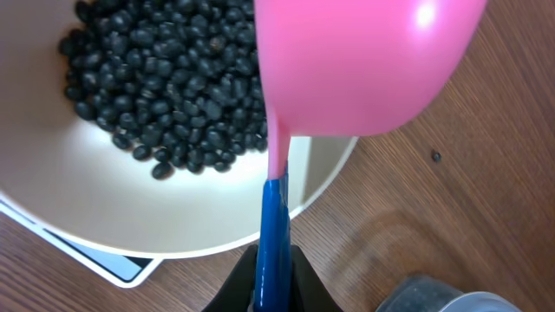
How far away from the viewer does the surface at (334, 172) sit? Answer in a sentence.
I'd say 5.0 in.
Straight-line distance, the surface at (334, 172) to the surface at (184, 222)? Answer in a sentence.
I get 3.0 in.
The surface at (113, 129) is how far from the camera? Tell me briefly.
Looks like 6.2 in.
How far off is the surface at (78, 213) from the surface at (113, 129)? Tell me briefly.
About 2.2 in.
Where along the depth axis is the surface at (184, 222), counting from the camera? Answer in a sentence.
That's 5.4 in.
